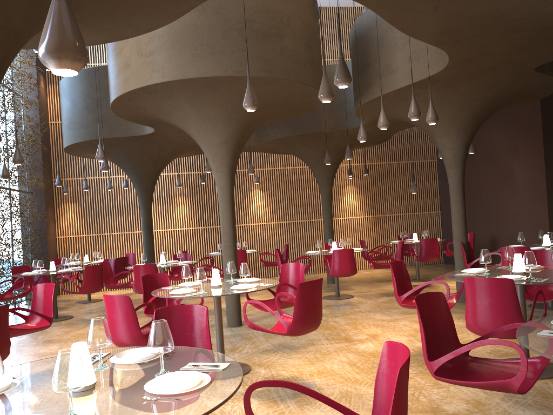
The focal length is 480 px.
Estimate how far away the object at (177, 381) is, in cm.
242.5
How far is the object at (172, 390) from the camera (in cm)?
242.5
